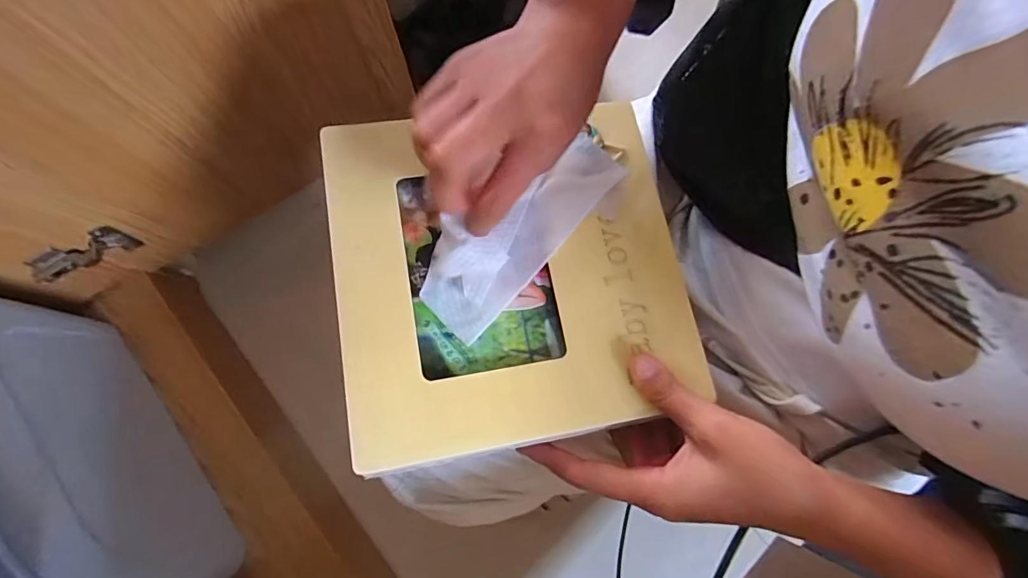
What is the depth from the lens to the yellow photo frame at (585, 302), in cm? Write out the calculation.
Edge pixels: (338, 322), (676, 252)
True size across the line of sight ≈ 20.0 cm
Size in pixels = √((676 − 338)² + (322 − 252)²) = 345 px
Focal length ≈ 480 px
Depth = focal length × true size / size in pixels = 480 × 20.0 / 345 = 27.8 cm
